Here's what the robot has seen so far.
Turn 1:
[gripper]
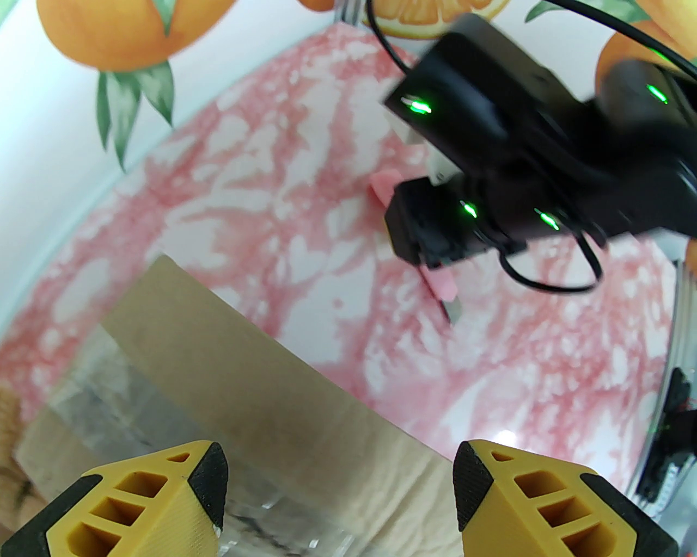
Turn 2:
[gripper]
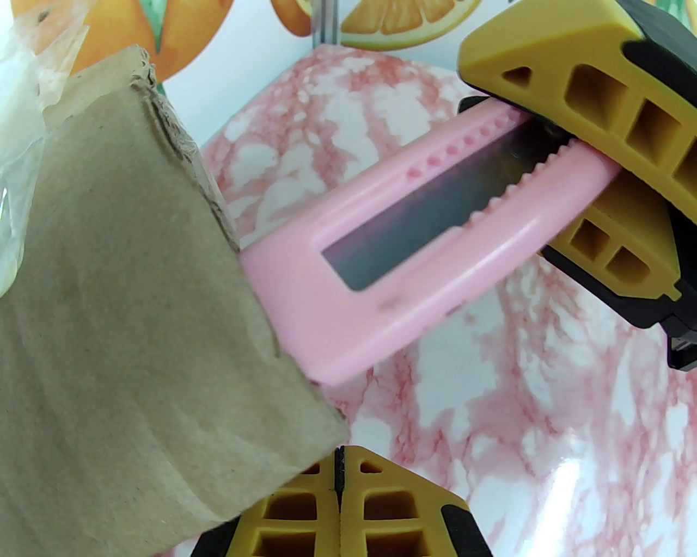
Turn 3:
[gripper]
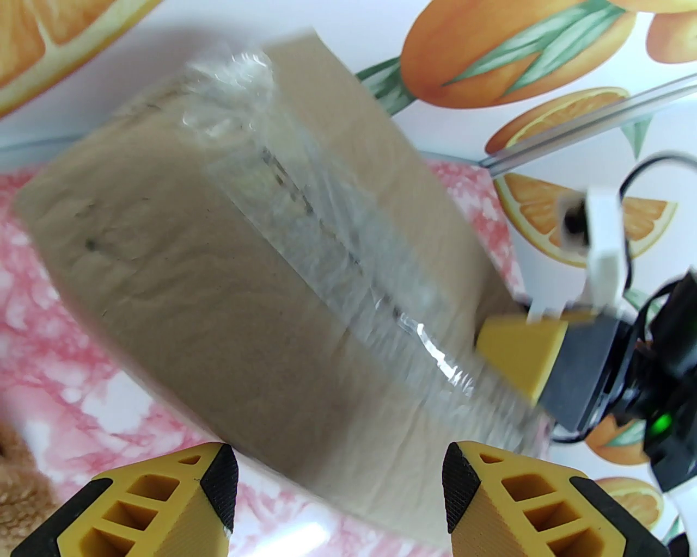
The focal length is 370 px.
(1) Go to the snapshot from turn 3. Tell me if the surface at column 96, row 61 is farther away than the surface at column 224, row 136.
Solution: yes
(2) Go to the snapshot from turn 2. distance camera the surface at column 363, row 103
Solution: roughly 0.372 m
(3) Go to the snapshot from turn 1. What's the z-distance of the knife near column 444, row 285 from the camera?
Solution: roughly 0.335 m
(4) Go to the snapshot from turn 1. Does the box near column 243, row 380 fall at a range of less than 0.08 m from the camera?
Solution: no
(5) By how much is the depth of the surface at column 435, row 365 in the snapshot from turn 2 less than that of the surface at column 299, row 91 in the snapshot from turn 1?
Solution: 0.187 m
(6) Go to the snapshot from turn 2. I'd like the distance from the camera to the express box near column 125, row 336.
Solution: roughly 0.040 m
